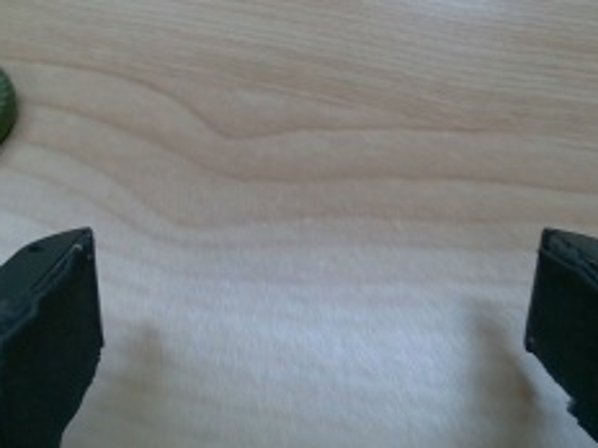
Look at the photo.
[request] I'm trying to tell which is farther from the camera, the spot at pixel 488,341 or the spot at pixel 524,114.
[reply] I think the spot at pixel 524,114.
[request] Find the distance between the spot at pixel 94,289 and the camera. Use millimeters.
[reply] It's 89 mm away.
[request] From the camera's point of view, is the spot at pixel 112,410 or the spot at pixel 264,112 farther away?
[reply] The spot at pixel 264,112 is further.
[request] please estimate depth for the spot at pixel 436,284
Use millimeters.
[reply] About 118 mm.
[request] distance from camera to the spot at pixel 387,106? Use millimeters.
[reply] 138 mm, roughly.
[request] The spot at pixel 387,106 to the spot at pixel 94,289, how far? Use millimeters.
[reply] The distance is about 84 mm.
